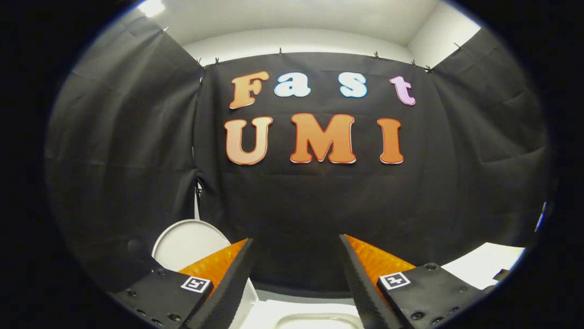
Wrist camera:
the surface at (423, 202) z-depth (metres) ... 0.845
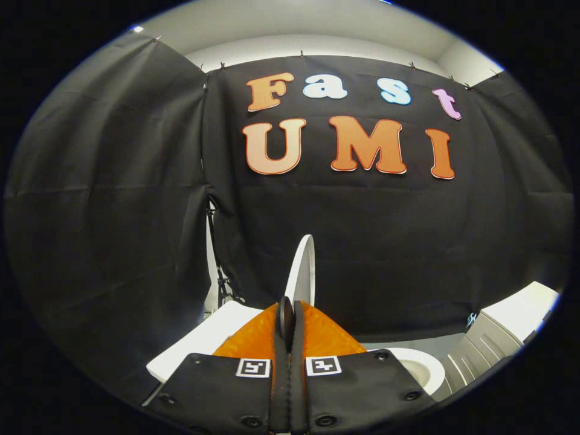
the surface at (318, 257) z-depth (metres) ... 0.988
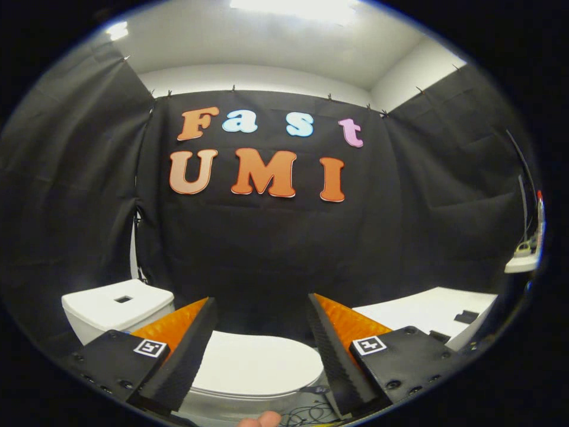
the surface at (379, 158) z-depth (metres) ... 1.277
